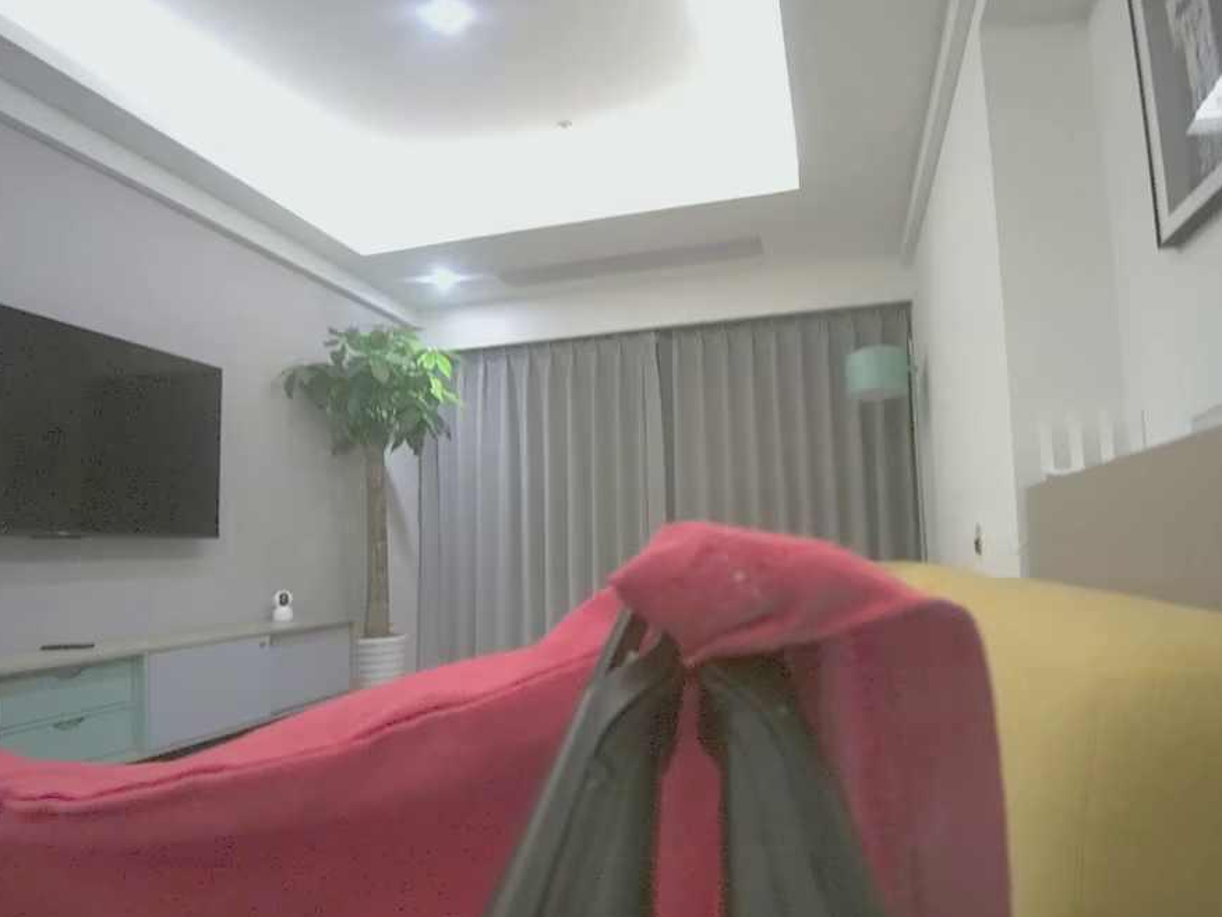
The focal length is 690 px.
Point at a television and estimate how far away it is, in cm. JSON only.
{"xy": [17, 425], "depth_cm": 210.6}
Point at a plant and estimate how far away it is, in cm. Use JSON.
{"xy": [377, 390], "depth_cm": 340.1}
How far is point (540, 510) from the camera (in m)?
4.158
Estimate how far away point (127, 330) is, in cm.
255.0
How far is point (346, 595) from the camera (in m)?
3.591
